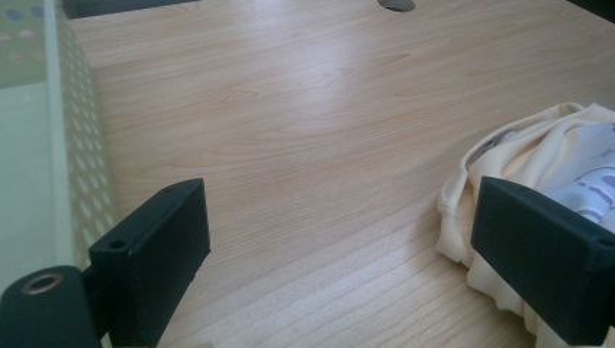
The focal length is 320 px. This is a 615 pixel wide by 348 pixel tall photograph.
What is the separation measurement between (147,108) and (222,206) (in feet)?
0.390

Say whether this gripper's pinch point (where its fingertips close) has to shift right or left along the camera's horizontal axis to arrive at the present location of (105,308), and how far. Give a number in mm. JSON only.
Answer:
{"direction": "left", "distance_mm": 49}

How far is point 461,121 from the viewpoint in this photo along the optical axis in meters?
0.275

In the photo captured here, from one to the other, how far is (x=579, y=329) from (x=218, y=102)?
260 millimetres

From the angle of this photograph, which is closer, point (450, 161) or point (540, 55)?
point (450, 161)

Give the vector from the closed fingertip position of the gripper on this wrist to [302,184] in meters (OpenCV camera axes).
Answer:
(-0.013, 0.000, 0.109)

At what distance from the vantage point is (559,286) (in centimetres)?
6.8

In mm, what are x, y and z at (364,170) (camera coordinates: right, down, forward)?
(42, -3, 234)

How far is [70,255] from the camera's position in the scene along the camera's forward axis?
9.7 centimetres

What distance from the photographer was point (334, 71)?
1.003 feet

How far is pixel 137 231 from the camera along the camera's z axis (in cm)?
6.6

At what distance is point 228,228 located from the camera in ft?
0.649

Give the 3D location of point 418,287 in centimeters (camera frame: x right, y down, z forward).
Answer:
(6.5, 6.7, 18.4)

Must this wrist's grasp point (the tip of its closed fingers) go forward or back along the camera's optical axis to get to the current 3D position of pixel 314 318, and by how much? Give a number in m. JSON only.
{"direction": "forward", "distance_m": 0.056}

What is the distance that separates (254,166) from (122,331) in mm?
171

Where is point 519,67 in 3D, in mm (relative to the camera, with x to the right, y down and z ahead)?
(227, -114, 333)

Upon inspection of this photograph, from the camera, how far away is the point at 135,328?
0.206 ft

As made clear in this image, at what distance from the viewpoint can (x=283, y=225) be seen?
20.2 centimetres

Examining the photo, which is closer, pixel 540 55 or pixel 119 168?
pixel 119 168

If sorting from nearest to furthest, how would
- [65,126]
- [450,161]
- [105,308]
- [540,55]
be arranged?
[105,308]
[65,126]
[450,161]
[540,55]

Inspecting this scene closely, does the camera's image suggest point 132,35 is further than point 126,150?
Yes

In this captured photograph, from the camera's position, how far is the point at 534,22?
0.399m

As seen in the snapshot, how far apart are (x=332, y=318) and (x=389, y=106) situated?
0.610ft

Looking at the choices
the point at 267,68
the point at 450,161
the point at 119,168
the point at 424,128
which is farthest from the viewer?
the point at 267,68

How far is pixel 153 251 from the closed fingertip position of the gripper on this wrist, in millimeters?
64

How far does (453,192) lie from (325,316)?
101 mm

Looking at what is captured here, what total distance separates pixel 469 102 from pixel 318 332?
244mm
